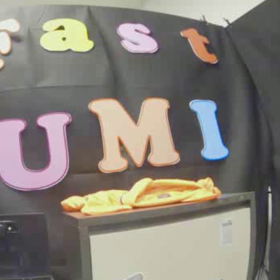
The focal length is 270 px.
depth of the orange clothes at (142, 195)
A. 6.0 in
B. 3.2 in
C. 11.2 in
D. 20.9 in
D.
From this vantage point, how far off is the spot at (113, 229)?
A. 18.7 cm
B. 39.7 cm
B.
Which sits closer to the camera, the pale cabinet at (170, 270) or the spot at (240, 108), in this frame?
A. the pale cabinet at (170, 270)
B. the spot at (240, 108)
A.
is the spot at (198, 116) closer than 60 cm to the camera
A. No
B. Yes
A.
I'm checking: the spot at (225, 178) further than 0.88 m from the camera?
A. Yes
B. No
A.
